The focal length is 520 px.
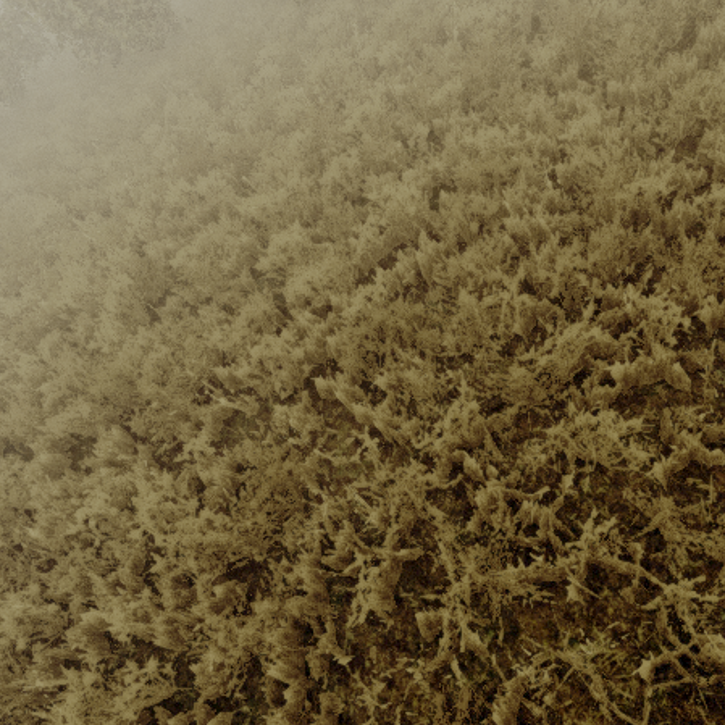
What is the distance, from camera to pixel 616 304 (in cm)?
404

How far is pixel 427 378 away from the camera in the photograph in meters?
4.38

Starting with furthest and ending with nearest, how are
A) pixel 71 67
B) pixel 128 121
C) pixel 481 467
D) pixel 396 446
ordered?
pixel 71 67
pixel 128 121
pixel 396 446
pixel 481 467

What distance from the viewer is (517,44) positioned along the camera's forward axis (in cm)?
649

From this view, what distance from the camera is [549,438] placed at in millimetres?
3527

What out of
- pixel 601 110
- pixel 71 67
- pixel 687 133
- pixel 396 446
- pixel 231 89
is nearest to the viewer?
pixel 396 446

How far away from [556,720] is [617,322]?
2.60 m

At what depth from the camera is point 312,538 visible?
4151 millimetres

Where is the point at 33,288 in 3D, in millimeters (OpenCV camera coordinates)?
(-4741, -1092, 7344)

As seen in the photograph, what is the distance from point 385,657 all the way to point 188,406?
271 cm

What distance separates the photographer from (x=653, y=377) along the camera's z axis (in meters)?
3.74

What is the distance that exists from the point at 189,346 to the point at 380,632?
3011 mm

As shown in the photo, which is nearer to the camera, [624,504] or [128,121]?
[624,504]

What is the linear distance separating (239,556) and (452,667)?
1.73 meters

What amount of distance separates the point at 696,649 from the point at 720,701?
23cm

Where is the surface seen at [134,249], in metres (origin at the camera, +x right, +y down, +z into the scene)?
(-3.26, -1.64, 7.26)

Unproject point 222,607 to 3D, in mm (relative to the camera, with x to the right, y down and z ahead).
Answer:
(-1050, 1810, 4055)

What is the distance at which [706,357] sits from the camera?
138 inches

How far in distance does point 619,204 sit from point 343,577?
377 centimetres

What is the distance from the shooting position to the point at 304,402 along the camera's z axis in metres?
4.69

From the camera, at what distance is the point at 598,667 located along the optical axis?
3.14 m

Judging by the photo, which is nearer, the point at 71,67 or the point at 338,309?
the point at 338,309
